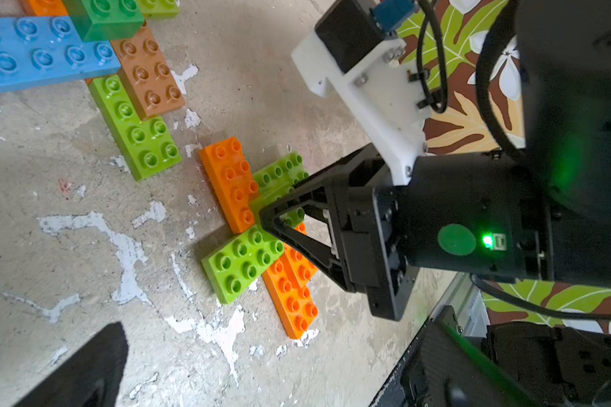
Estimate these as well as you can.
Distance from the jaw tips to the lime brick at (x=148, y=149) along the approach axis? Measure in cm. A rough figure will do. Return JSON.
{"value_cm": 12}

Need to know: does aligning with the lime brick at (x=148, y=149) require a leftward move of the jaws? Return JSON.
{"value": true}

